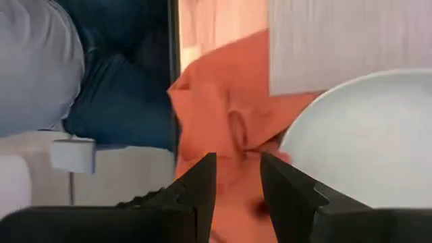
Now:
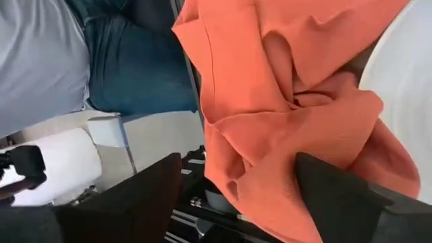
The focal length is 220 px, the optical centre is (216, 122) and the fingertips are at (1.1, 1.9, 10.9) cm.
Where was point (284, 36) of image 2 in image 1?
[241, 115]
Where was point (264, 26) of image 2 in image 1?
[230, 106]
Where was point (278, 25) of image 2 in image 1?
[238, 108]
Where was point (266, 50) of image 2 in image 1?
[230, 121]
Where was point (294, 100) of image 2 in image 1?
[243, 154]
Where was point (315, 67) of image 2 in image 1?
[257, 136]
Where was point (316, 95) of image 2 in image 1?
[257, 153]
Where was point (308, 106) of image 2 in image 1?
[252, 160]
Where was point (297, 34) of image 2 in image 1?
[248, 115]
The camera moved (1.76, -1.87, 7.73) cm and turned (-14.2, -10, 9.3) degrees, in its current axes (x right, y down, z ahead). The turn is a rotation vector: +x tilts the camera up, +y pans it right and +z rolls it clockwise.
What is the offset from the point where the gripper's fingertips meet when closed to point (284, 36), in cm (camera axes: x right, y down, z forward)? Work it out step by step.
Same point in image 1: (241, 115)
Lens distortion: small, but the point shifts too little to triangulate reliably
Depth ≈ 13.9 cm
Right of the camera = (x - centre x) * depth / focal length = (284 - 216) * 13.9 / 220 = 4.3 cm
Down from the camera = (y - centre y) * depth / focal length = (36 - 122) * 13.9 / 220 = -5.4 cm
Offset = (right, down, depth) - fingertips = (4.3, -5.4, 13.9) - (1.1, 1.9, 10.9) = (3.2, -7.3, 3.0) cm
Would closing now pinch that exact spot? no
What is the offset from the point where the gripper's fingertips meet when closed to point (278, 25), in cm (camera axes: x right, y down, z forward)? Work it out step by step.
Same point in image 1: (238, 108)
Lens distortion: small, but the point shifts too little to triangulate reliably
Depth ≈ 13.7 cm
Right of the camera = (x - centre x) * depth / focal length = (278 - 216) * 13.7 / 220 = 3.9 cm
Down from the camera = (y - centre y) * depth / focal length = (25 - 122) * 13.7 / 220 = -6.0 cm
Offset = (right, down, depth) - fingertips = (3.9, -6.0, 13.7) - (1.1, 1.9, 10.9) = (2.8, -7.9, 2.8) cm
Would closing now pinch that exact spot? no
